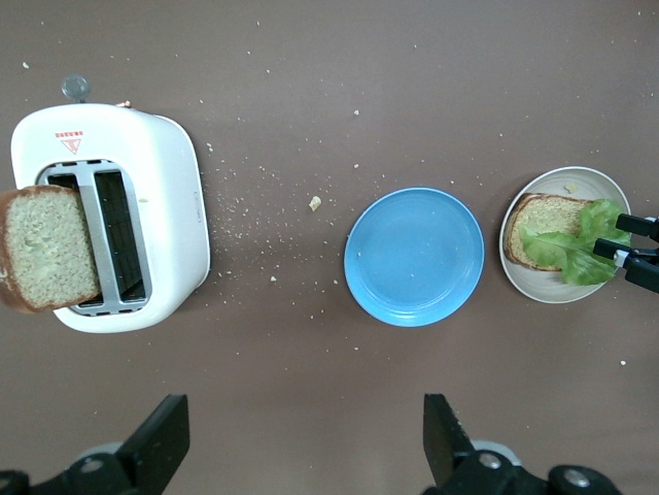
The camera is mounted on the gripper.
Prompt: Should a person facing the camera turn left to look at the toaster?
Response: no

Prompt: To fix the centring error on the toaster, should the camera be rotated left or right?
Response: left

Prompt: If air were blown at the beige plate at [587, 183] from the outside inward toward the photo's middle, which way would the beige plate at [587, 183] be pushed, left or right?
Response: left

